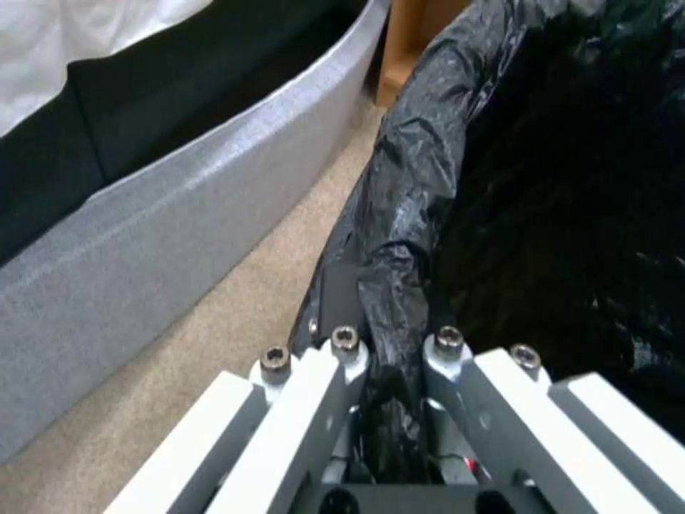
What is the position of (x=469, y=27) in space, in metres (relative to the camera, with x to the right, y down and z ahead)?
(0.055, -0.074, 0.150)

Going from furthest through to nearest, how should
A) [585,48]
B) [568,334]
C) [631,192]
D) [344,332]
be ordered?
[568,334] → [631,192] → [585,48] → [344,332]

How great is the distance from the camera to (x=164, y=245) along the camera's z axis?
1.375 feet

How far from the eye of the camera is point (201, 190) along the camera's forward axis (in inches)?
16.90

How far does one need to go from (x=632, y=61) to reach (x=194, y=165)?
0.411 meters

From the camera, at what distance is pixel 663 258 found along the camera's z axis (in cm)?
18.6

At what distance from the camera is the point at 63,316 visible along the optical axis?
0.353 m

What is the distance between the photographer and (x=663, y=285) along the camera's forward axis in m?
0.189

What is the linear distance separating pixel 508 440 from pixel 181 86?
0.424m

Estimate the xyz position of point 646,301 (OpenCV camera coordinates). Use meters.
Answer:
(0.171, 0.020, 0.195)

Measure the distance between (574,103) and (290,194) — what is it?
1.646 ft

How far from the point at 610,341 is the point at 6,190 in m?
0.448

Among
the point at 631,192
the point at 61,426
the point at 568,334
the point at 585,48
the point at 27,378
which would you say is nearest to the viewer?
the point at 585,48

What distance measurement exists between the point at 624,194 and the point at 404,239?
150 mm

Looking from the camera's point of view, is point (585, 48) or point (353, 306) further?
point (585, 48)

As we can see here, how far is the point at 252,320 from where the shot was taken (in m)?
0.526

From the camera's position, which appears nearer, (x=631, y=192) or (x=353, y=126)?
(x=631, y=192)

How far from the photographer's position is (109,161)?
1.170 ft

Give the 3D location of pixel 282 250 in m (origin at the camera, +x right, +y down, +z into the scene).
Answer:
(-0.106, -0.005, 0.610)

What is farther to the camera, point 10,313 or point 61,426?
point 61,426

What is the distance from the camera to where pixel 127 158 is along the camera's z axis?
1.221 feet

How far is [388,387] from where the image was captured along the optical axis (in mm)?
93

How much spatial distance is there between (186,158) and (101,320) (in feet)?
0.559
